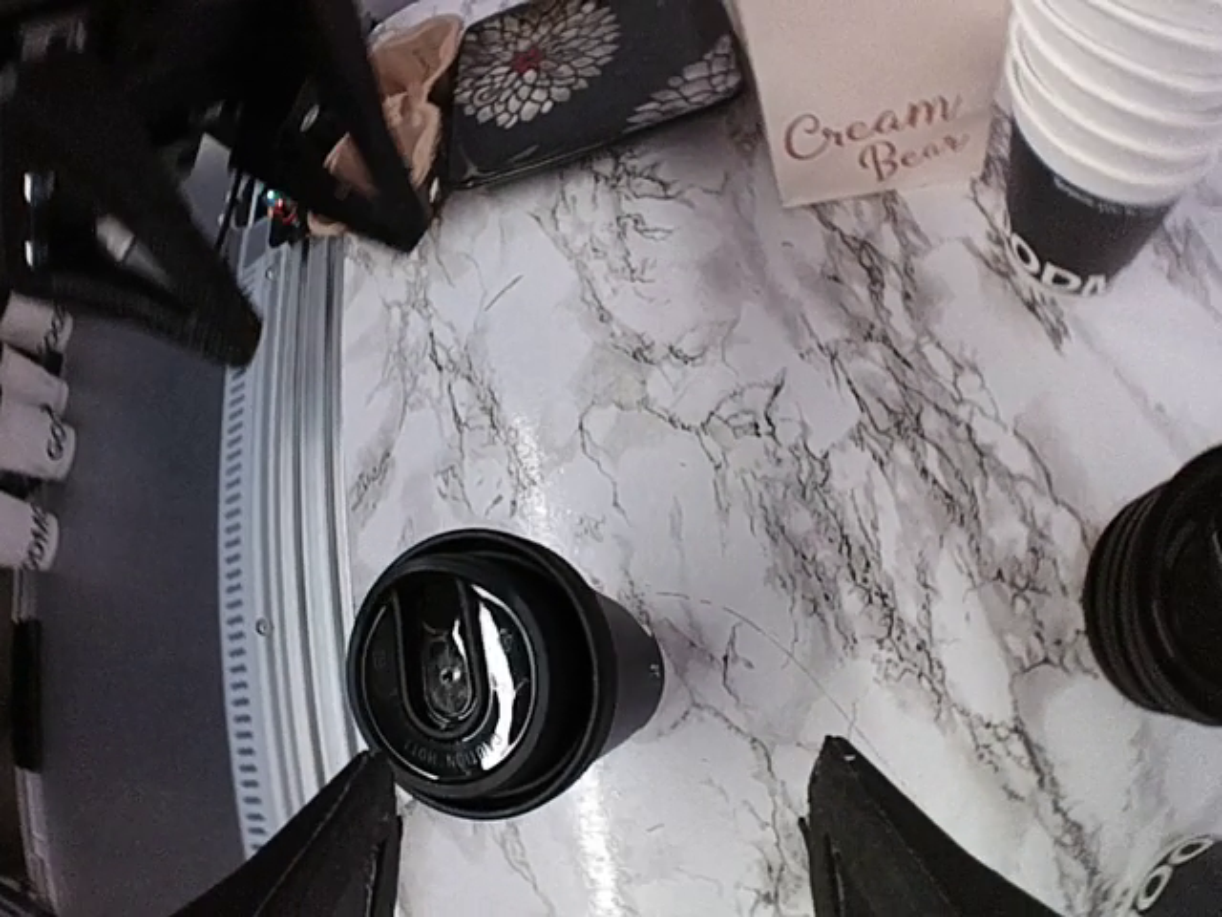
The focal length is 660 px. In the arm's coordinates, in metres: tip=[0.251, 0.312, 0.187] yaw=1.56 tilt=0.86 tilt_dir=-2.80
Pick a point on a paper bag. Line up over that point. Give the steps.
Paper bag: at (875, 90)
Going straight down, the gripper lands at: (763, 712)
Offset right in the picture ~ 0.089 m
Offset up in the picture ~ 0.241 m
Picture right, in the arm's axes = (cos(yaw), sin(yaw)) = (cos(1.56), sin(1.56)) = (0.011, 1.000)
Picture up, in the arm's axes = (-sin(yaw), cos(yaw)) = (-1.000, 0.011)
Move = offset right * picture right + offset up * picture up = 0.089 * (0.011, 1.000) + 0.241 * (-1.000, 0.011) = (-0.240, 0.092) m
Goal = tip + move = (0.251, 0.312) + (-0.240, 0.092) = (0.011, 0.404) m
Length of the move = sqrt((-0.240)**2 + 0.092**2) = 0.257 m
Lined up before moving (within 0.02 m)? 0.257 >= 0.02, so no
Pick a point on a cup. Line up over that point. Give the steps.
Cup: at (499, 677)
Going straight down, the gripper lands at: (763, 712)
Offset right in the picture ~ -0.050 m
Offset up in the picture ~ 0.017 m
Picture right, in the arm's axes = (cos(yaw), sin(yaw)) = (cos(1.56), sin(1.56)) = (0.011, 1.000)
Picture up, in the arm's axes = (-sin(yaw), cos(yaw)) = (-1.000, 0.011)
Move = offset right * picture right + offset up * picture up = -0.050 * (0.011, 1.000) + 0.017 * (-1.000, 0.011) = (-0.018, -0.050) m
Goal = tip + move = (0.251, 0.312) + (-0.018, -0.050) = (0.233, 0.262) m
Length of the move = sqrt((-0.018)**2 + (-0.050)**2) = 0.053 m
Lined up before moving (within 0.02 m)? 0.053 >= 0.02, so no
